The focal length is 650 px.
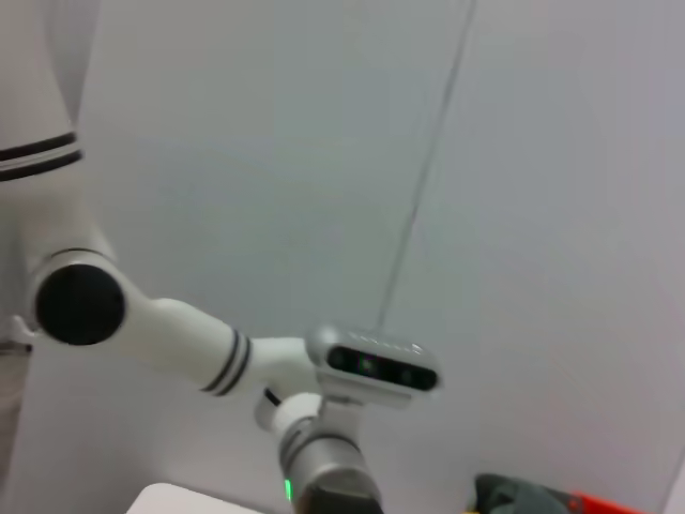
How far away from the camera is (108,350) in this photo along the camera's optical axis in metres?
0.47

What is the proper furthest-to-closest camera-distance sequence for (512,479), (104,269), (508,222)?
(508,222) > (512,479) > (104,269)

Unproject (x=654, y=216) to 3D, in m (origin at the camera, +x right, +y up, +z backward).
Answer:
(0.329, 0.045, -0.706)

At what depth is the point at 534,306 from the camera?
28.69 inches

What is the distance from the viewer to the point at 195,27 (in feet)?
2.24

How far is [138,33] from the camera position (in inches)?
26.99

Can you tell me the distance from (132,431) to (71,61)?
43.6cm

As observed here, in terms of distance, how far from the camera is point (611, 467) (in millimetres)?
753

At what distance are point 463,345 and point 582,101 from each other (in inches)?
11.56

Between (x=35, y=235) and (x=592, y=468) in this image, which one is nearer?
(x=35, y=235)

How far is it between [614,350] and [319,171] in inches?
15.19

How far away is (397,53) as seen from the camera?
26.98 inches

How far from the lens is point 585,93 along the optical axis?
68.8 centimetres

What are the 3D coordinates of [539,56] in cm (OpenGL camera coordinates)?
(19.9, 21.2, -68.2)

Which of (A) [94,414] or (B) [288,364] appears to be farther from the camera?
(A) [94,414]

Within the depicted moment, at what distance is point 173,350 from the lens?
0.49 m

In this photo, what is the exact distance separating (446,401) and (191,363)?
1.162 feet

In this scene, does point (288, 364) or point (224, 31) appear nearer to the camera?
point (288, 364)

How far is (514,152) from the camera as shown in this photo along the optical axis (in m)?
0.70

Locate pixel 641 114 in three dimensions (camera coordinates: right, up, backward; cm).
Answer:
(30.7, 15.2, -68.9)

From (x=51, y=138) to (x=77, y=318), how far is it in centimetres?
12.2

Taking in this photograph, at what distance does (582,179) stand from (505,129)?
10.0cm

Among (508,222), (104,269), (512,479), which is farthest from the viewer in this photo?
(508,222)
